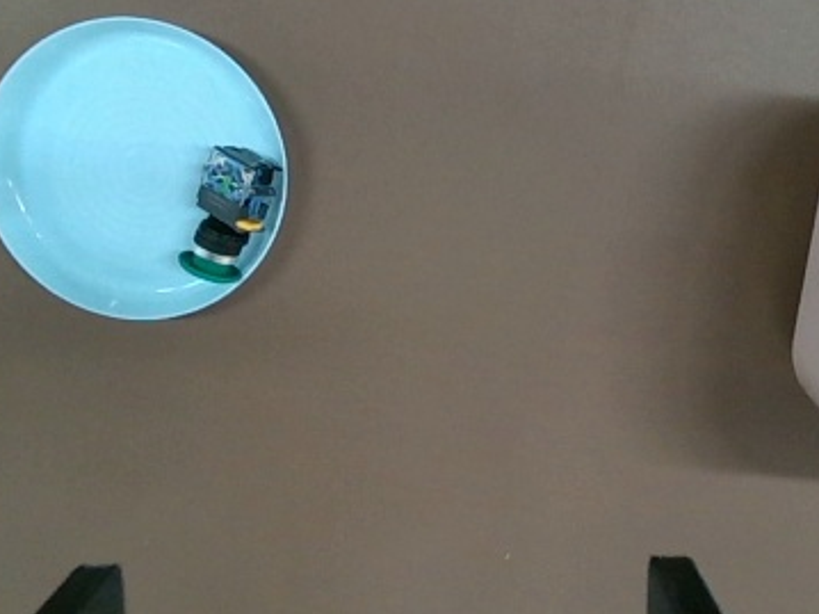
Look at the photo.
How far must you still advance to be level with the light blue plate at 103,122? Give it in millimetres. ~388 millimetres
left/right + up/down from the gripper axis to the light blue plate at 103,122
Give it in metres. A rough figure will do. 0.20 metres to the left; 0.10 metres up
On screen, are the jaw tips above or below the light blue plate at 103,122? below
